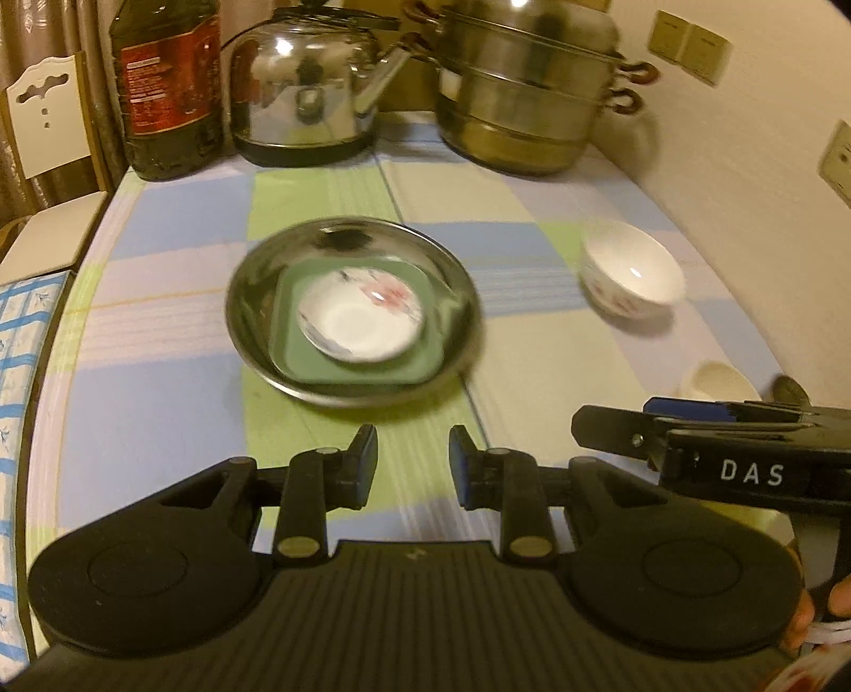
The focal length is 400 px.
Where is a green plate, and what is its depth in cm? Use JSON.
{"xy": [293, 354], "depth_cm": 31.7}
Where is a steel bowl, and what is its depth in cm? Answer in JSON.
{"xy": [341, 236], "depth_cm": 38.3}
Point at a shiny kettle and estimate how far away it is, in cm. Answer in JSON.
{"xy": [311, 73], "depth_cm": 41.8}
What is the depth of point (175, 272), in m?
0.36
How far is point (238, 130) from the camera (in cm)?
46.9
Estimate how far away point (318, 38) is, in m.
0.40
